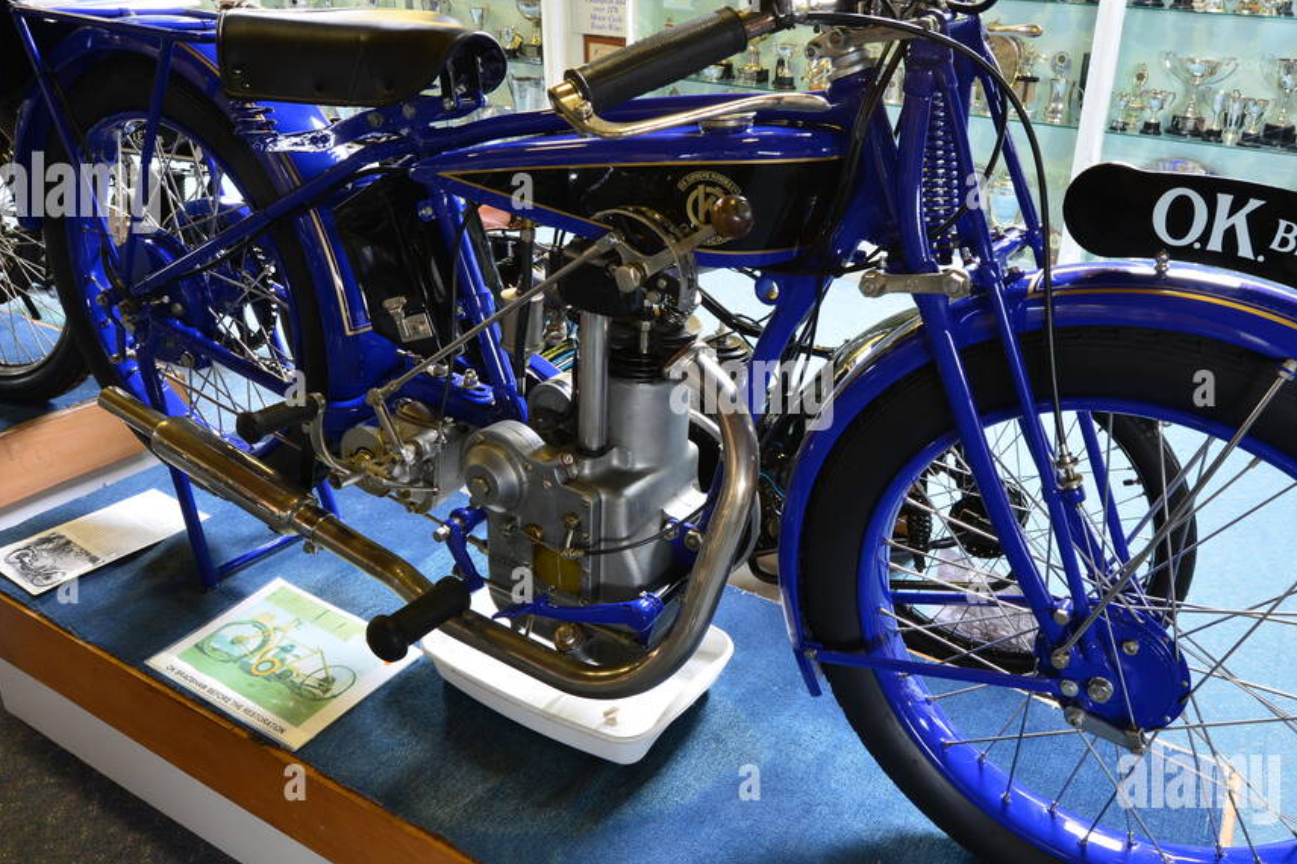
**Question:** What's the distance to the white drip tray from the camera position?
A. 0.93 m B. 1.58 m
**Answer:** B. 1.58 m

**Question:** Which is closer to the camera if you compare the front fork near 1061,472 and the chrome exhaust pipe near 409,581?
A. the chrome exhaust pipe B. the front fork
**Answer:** B. the front fork

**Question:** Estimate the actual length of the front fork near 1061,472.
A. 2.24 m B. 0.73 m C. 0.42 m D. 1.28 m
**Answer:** B. 0.73 m

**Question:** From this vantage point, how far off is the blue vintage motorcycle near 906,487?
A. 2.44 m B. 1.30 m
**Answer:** B. 1.30 m

